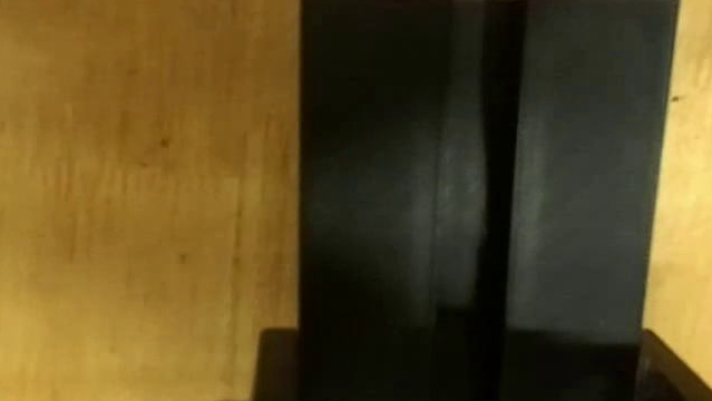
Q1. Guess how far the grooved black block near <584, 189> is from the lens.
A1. 5.9 in

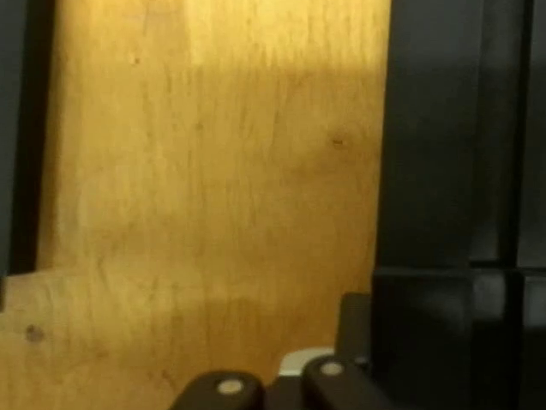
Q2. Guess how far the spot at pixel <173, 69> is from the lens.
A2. 7.6 in

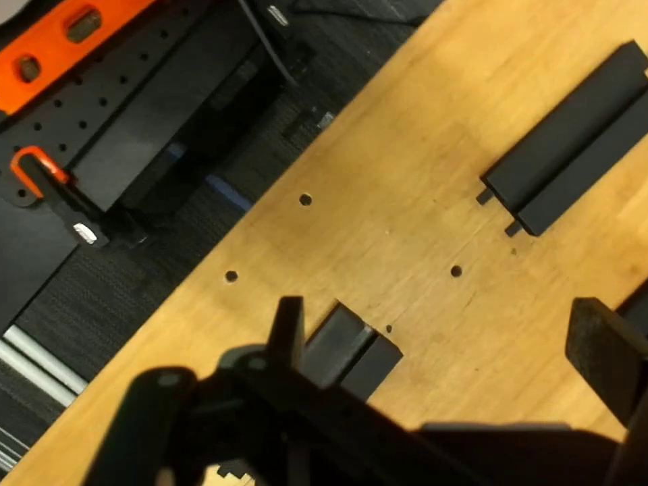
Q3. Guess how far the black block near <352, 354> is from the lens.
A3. 14.9 in

